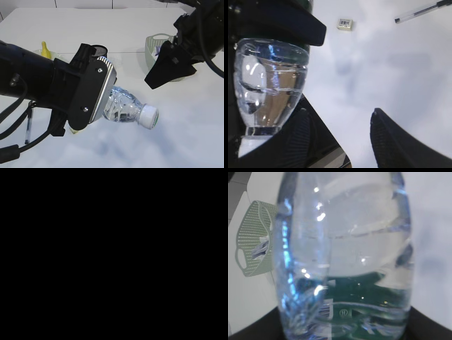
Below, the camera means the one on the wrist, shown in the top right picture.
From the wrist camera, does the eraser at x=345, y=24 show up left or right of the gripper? right
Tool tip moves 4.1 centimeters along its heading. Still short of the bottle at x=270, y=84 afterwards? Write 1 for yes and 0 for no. 0
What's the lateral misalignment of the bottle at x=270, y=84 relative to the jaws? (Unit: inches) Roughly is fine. left by 2
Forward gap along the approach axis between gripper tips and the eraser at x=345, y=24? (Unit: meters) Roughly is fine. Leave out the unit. 0.29
